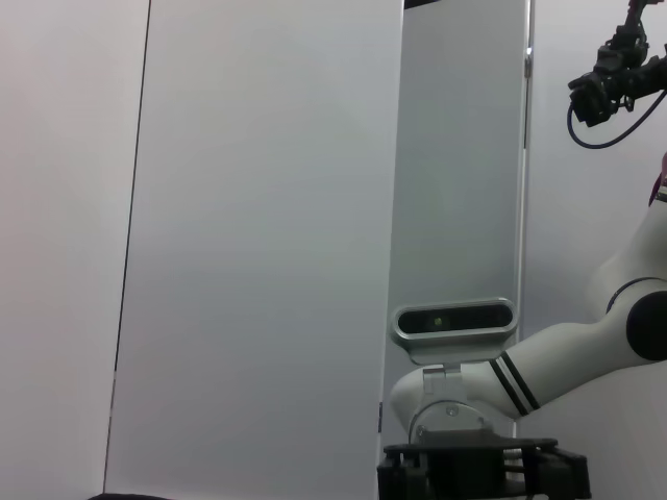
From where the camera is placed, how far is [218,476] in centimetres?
90.5

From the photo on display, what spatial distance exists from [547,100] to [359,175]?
1.243 feet

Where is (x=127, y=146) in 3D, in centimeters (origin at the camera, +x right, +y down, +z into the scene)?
(-28.8, -15.4, 92.5)

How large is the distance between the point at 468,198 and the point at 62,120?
0.64 metres

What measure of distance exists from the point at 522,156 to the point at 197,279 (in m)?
0.58

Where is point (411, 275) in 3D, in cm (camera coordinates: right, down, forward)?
(14.0, 3.8, 105.2)

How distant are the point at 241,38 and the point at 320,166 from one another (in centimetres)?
22.8

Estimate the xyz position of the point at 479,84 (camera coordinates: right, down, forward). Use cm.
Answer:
(26.5, -29.1, 110.3)

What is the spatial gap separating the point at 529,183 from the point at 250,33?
51.0 centimetres

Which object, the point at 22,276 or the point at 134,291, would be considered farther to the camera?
the point at 134,291

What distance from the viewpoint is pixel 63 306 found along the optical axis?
78.1cm

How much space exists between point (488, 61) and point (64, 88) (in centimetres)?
70.0

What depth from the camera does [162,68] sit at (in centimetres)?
95.7

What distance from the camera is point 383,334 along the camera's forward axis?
92.4cm

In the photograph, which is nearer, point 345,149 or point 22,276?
point 22,276

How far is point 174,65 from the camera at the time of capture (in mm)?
957

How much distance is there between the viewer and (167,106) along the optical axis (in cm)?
95.3

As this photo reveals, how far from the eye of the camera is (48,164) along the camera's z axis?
0.74 m

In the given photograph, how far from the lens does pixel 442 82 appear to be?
1102mm

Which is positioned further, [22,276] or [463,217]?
[463,217]

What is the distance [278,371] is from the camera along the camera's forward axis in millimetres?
918
